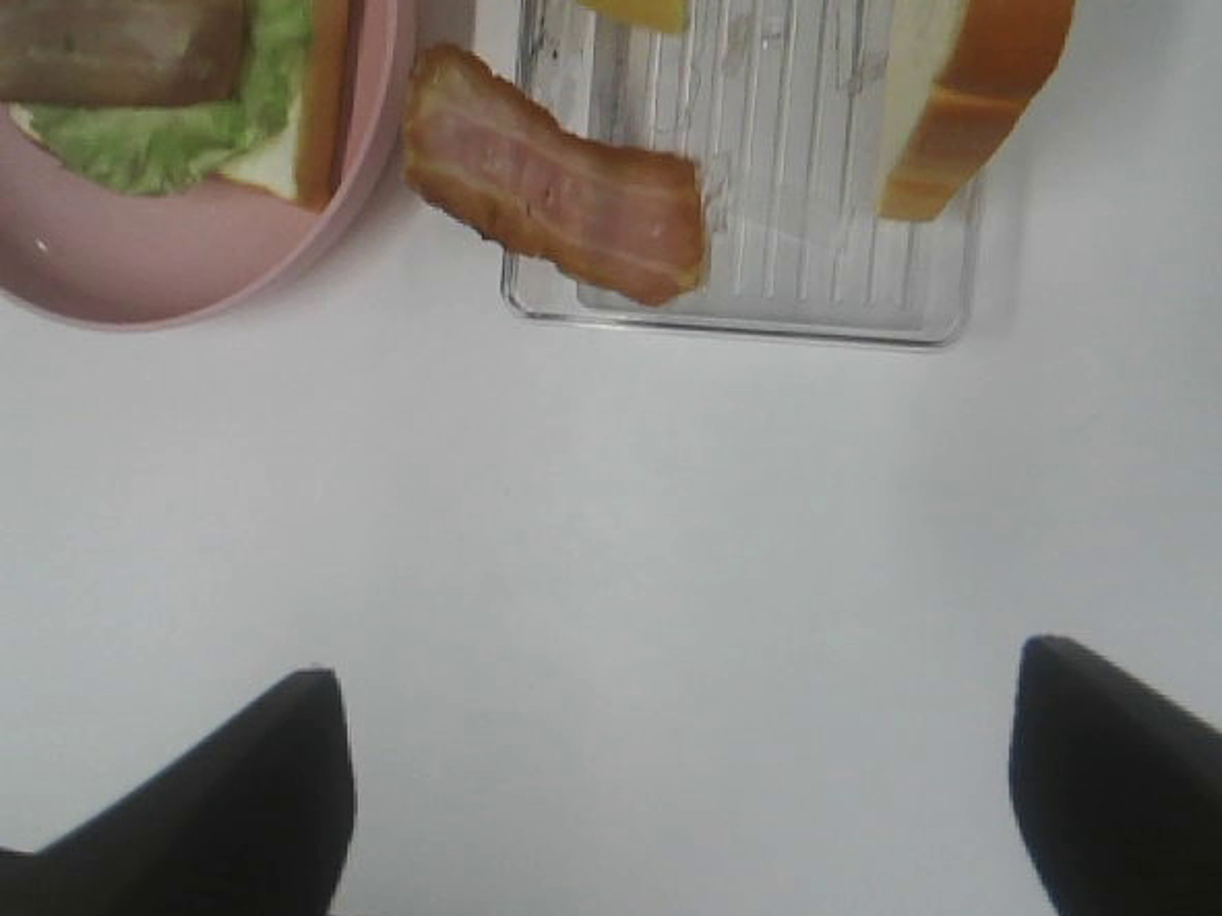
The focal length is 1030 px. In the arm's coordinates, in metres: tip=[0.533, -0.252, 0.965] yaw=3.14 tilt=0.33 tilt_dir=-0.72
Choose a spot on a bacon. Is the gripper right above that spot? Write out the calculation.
Bacon: pixel (613, 216)
Where the gripper would land: (819, 458)
Error right in the picture ~ -0.067 m
Error up in the picture ~ 0.077 m
Picture right, in the arm's axes = (cos(yaw), sin(yaw)) = (cos(3.14), sin(3.14)) = (-1.000, 0.002)
Picture up, in the arm's axes = (-sin(yaw), cos(yaw)) = (-0.002, -1.000)
Move = error right * picture right + error up * picture up = -0.067 * (-1.000, 0.002) + 0.077 * (-0.002, -1.000) = (0.067, -0.077) m
Goal = tip + move = (0.533, -0.252) + (0.067, -0.077) = (0.600, -0.329) m
Distance to move = sqrt(0.067**2 + (-0.077)**2) = 0.102 m
Lined up (within 0.02 m)? 0.102 >= 0.02, so no
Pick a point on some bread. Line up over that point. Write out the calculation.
Bread: pixel (972, 60)
Where the gripper would land: (819, 458)
Error right in the picture ~ 0.036 m
Error up in the picture ~ 0.097 m
Picture right, in the arm's axes = (cos(yaw), sin(yaw)) = (cos(3.14), sin(3.14)) = (-1.000, 0.002)
Picture up, in the arm's axes = (-sin(yaw), cos(yaw)) = (-0.002, -1.000)
Move = error right * picture right + error up * picture up = 0.036 * (-1.000, 0.002) + 0.097 * (-0.002, -1.000) = (-0.036, -0.097) m
Goal = tip + move = (0.533, -0.252) + (-0.036, -0.097) = (0.497, -0.349) m
Distance to move = sqrt((-0.036)**2 + (-0.097)**2) = 0.103 m
Lined up before moving (within 0.02 m)? 0.103 >= 0.02, so no
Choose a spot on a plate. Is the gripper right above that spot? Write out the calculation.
Plate: pixel (94, 257)
Where the gripper would land: (819, 458)
Error right in the picture ~ -0.264 m
Error up in the picture ~ 0.065 m
Picture right, in the arm's axes = (cos(yaw), sin(yaw)) = (cos(3.14), sin(3.14)) = (-1.000, 0.002)
Picture up, in the arm's axes = (-sin(yaw), cos(yaw)) = (-0.002, -1.000)
Move = error right * picture right + error up * picture up = -0.264 * (-1.000, 0.002) + 0.065 * (-0.002, -1.000) = (0.264, -0.066) m
Goal = tip + move = (0.533, -0.252) + (0.264, -0.066) = (0.797, -0.318) m
Distance to move = sqrt(0.264**2 + (-0.066)**2) = 0.272 m
Lined up (within 0.02 m)? 0.272 >= 0.02, so no
